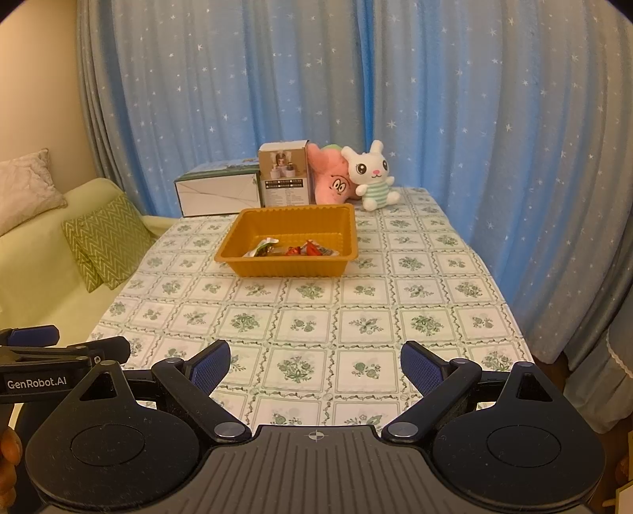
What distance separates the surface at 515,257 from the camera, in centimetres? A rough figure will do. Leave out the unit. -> 100
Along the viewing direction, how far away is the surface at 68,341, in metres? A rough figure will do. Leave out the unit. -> 0.87
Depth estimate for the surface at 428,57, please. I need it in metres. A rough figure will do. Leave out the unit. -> 0.70
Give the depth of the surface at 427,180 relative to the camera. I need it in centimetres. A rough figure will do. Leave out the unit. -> 97
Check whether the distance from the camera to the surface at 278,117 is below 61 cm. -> no
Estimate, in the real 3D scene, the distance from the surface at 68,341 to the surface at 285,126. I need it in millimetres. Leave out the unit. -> 1221
